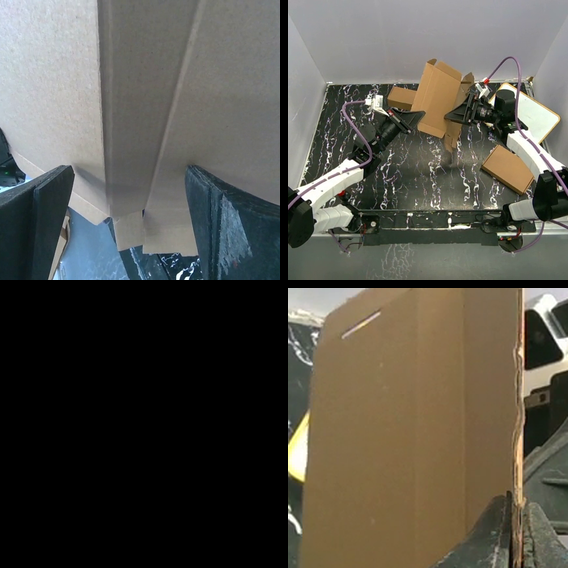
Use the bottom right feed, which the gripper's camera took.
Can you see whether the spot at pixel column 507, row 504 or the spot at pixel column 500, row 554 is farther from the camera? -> the spot at pixel column 507, row 504
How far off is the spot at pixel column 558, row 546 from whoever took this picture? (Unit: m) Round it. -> around 0.10 metres
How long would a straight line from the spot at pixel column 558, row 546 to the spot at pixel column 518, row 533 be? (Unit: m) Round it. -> around 0.01 metres
